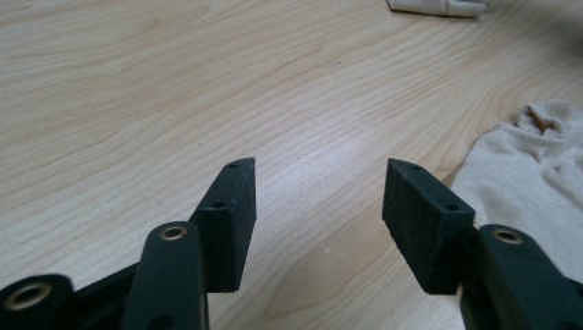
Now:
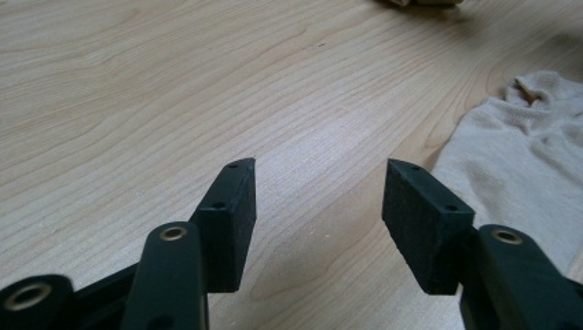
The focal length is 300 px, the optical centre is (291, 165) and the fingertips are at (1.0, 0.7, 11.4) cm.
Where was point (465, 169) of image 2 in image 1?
[479, 195]
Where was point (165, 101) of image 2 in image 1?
[184, 111]
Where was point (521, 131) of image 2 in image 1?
[534, 158]
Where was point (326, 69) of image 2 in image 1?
[342, 87]
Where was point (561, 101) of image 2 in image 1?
[573, 130]
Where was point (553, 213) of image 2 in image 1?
[566, 243]
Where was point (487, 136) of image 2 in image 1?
[500, 162]
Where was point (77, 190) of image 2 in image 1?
[95, 198]
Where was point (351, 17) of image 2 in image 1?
[367, 36]
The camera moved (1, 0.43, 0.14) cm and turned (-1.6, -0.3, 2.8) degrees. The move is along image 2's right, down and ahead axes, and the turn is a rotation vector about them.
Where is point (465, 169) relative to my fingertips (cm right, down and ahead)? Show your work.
In image 1: (479, 195)
Lens distortion: small
Corrected for the turn = (479, 195) rotated by (1.6, 0.3, -2.8) degrees = (482, 177)
Disparity in x = 482 - 465 = 17 px
Pixels from centre = 482 - 291 = 191 px
Depth = (focal length * move right - pixels from centre * move ahead) / disparity = (300 * 1 - 191 * 0.14) / 17 = (300 - 26.74) / 17 = 273.26 / 17 = 16.1 cm
Right of the camera = (x - centre x) * depth / focal length = (465 - 291) * 16.1 / 300 = 9.3 cm
Down from the camera = (y - centre y) * depth / focal length = (169 - 165) * 16.1 / 300 = 0.2 cm
From the fingertips = (right, down, depth) - fingertips = (9.3, 0.2, 16.1) - (1.0, 0.7, 11.4) = (8.3, -0.5, 4.7) cm
Between the fingers? no
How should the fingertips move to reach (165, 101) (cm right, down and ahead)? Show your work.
In image 1: (184, 111)
Lens distortion: small
Corrected for the turn = (184, 111) rotated by (1.6, 0.3, -2.8) degrees = (182, 108)
Disparity in x = 182 - 165 = 17 px
Pixels from centre = 182 - 291 = -109 px
Depth = (focal length * move right - pixels from centre * move ahead) / disparity = (300 * 1 - (-109) * 0.14) / 17 = (300 - (-15.26)) / 17 = 315.26 / 17 = 18.5 cm
Right of the camera = (x - centre x) * depth / focal length = (165 - 291) * 18.5 / 300 = -7.8 cm
Down from the camera = (y - centre y) * depth / focal length = (101 - 165) * 18.5 / 300 = -3.9 cm
From the fingertips = (right, down, depth) - fingertips = (-7.8, -3.9, 18.5) - (1.0, 0.7, 11.4) = (-8.8, -4.6, 7.1) cm
Between the fingers? no
